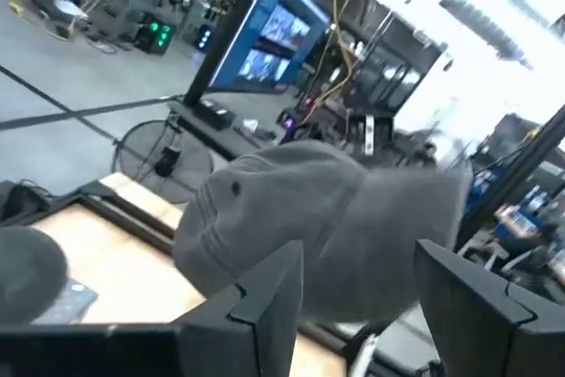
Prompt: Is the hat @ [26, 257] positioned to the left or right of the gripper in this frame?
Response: For the hat @ [26, 257], it's left.

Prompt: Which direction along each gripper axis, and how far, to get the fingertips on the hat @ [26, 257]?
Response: The gripper should go 12.0 inches to the left, 4.6 inches down and 7.4 inches forward.

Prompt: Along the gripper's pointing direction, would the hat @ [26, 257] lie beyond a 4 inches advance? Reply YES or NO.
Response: YES

